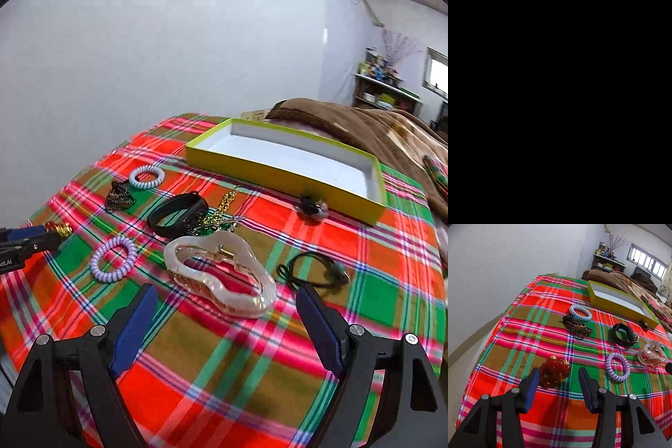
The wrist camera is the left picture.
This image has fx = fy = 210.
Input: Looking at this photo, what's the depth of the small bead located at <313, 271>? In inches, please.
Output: ~6.9 inches
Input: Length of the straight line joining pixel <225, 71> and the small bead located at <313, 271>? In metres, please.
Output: ~1.100 metres
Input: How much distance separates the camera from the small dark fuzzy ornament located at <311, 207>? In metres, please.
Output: ~0.218 metres
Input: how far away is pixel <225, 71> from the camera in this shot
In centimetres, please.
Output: ~89.4 centimetres
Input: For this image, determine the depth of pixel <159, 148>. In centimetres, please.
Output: ~35.4 centimetres
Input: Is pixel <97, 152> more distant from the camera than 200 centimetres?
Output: Nope
